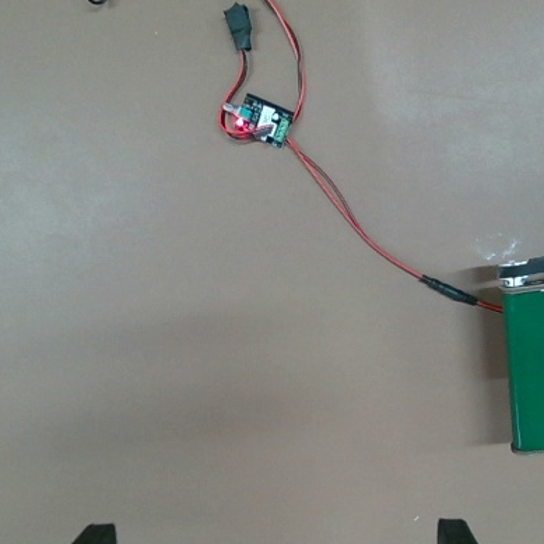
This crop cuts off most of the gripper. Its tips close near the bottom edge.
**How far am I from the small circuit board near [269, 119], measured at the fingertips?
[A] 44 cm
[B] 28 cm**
[A] 44 cm

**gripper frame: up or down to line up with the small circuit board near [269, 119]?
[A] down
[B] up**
[B] up

